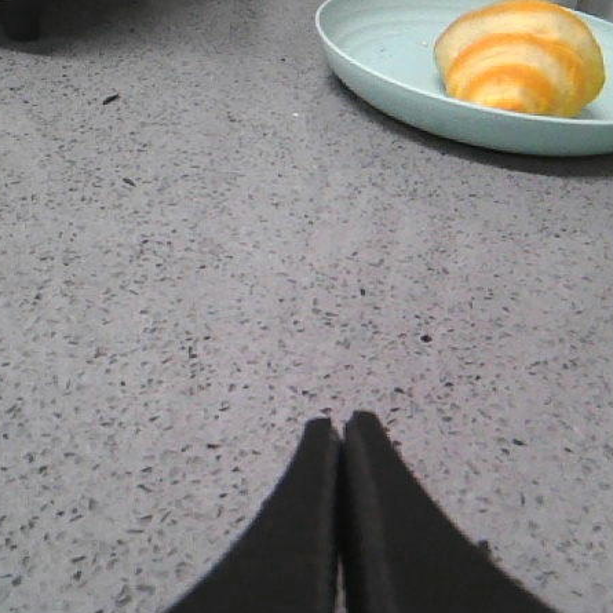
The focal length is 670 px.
<question>remaining TCP advance to the bread @ (518, 55), in m? Answer in JSON.</question>
<answer>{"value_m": 0.223}</answer>
<question>remaining TCP advance to the plate @ (380, 29), in m? Answer in JSON.</question>
<answer>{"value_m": 0.331}</answer>
<question>To aim at the bread @ (518, 55), where should the TCP go, across and up or down, in m? Answer in JSON. Count right and up as positive.</question>
<answer>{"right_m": 0.081, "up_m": 0.059}</answer>
<question>Looking down from my wrist, is the plate @ (380, 29) off to my left? Answer in JSON.</question>
<answer>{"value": false}</answer>
<question>How far above or below the gripper's pointing line does the plate @ (380, 29) sit in the in-hand camera, in m? Answer in JSON. Use signs: + is up.</question>
<answer>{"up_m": 0.071}</answer>
